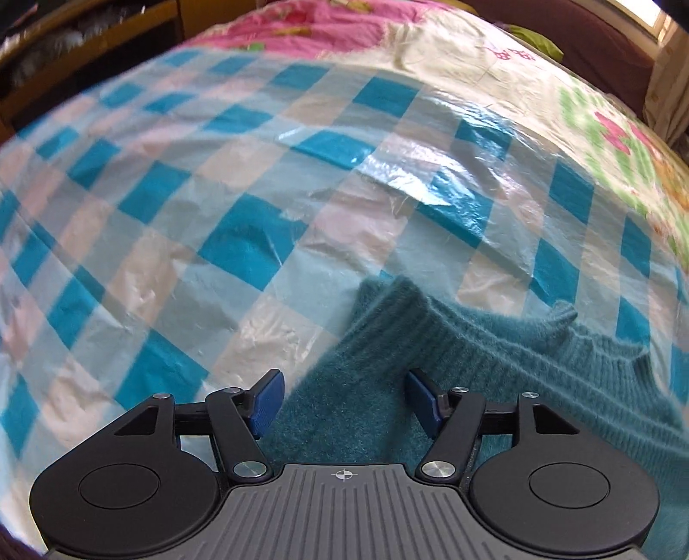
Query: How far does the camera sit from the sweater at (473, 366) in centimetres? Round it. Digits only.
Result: 14
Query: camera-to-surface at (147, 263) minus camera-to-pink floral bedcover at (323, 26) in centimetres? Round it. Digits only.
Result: -22
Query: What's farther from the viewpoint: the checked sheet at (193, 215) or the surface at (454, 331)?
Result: checked sheet at (193, 215)
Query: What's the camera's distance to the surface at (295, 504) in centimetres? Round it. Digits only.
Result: 5
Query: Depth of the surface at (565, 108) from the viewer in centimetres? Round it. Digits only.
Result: 40
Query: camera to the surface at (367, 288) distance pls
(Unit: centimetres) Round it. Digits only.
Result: 19
